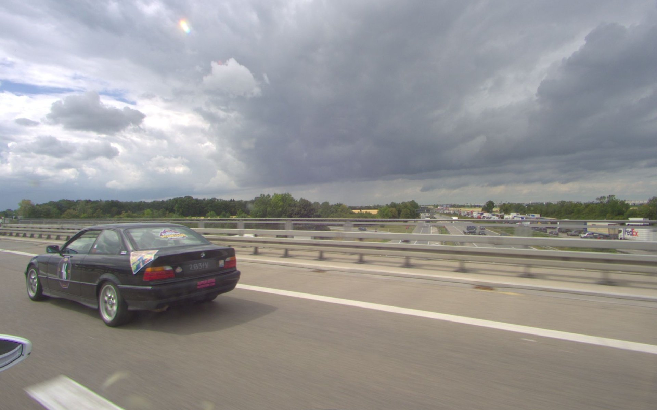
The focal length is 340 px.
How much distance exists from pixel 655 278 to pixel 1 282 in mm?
13786

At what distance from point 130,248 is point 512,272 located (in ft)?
25.2

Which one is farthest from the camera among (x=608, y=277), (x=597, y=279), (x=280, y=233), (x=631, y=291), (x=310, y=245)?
(x=280, y=233)

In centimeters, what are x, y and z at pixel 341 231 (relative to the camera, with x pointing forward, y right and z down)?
(1081, 39, 63)

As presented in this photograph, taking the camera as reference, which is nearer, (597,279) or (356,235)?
(597,279)

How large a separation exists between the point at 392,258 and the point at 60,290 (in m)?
7.60

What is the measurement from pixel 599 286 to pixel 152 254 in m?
7.70

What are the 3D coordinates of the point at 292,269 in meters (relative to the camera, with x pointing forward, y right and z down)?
(9.21, -1.00, 1.52)

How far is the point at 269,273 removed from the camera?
333 inches

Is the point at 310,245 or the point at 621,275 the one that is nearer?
the point at 621,275

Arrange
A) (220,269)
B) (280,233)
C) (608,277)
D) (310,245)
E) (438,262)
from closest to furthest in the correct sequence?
(220,269)
(608,277)
(438,262)
(310,245)
(280,233)

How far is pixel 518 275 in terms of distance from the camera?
736cm

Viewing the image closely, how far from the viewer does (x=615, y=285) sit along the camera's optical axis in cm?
632

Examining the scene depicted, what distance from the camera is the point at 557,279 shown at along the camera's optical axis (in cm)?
696

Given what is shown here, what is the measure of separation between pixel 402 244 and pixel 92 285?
24.3 feet

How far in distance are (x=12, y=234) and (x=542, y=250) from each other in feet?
104

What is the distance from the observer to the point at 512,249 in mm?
8241

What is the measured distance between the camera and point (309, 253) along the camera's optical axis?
11.2m

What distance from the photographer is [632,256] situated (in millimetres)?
7013

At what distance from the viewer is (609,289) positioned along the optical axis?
6200 millimetres

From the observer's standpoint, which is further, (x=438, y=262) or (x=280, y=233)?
(x=280, y=233)

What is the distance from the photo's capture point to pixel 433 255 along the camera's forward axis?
793 cm

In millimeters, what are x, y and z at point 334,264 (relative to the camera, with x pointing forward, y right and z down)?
(9169, 148, 1404)
